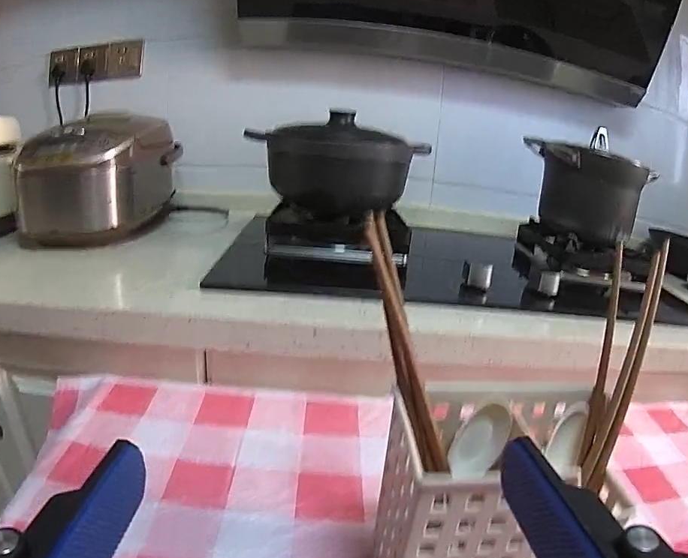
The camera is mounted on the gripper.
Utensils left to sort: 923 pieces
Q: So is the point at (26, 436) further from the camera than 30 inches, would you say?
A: No
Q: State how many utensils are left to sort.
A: 923 pieces
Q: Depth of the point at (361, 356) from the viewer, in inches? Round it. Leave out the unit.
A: 19
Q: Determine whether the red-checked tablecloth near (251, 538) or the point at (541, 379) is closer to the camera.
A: red-checked tablecloth near (251, 538)
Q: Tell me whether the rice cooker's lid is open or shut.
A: It is shut.
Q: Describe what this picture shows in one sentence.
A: A kitchen with two dark pots on a black gas stove and a rice cooker on the counter, behind a checked cloth holding a plastic basket of chopsticks and spoons, with blue gripper fingers at the bottom edge.
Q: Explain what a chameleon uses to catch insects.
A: A chameleon catches insects with its long, sticky tongue.
